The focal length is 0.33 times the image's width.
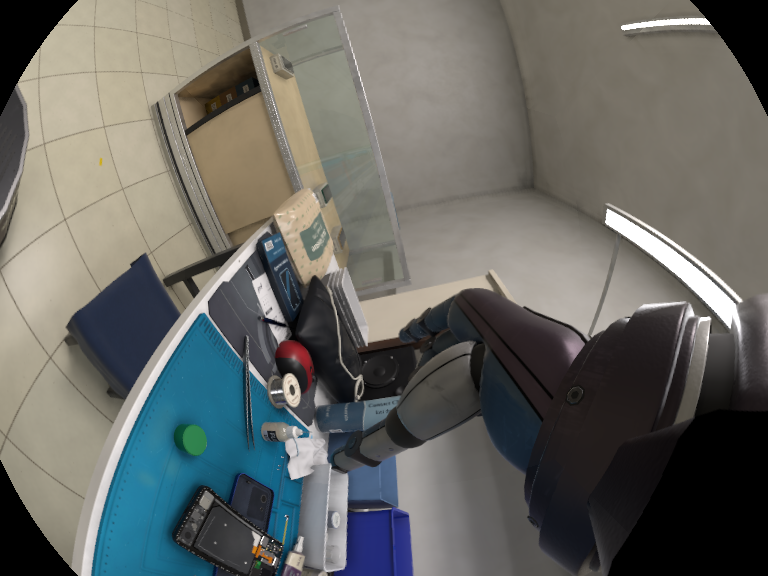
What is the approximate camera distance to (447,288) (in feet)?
2.89

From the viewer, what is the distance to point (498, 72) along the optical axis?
1.67 metres

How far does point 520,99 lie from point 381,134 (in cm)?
151.6

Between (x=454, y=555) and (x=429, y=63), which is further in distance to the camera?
(x=429, y=63)

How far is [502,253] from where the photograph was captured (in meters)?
1.44

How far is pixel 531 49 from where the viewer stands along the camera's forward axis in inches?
50.34

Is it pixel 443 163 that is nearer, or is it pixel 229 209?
pixel 229 209

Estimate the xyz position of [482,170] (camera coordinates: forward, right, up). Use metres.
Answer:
(2.279, 1.013, 1.208)

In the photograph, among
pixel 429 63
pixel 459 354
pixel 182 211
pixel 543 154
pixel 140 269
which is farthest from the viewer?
pixel 543 154

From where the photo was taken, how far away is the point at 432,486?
0.56 meters

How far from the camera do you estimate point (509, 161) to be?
220.8 centimetres

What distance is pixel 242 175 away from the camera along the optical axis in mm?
919

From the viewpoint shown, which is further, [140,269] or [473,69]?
[473,69]

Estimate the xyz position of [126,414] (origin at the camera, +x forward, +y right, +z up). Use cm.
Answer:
(10.8, -20.7, -10.1)

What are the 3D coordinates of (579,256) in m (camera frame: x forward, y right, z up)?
(1.212, 1.187, 0.191)

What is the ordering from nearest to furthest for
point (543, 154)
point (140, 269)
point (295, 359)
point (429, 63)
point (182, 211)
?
point (295, 359) < point (140, 269) < point (182, 211) < point (429, 63) < point (543, 154)

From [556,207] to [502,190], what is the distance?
706 mm

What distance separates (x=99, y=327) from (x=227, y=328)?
0.41 meters

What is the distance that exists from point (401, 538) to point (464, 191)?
2.69 metres

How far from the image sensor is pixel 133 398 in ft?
0.40

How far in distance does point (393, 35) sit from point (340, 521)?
9.750 ft

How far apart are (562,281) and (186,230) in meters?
1.91

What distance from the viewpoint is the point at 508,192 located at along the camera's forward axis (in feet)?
7.73
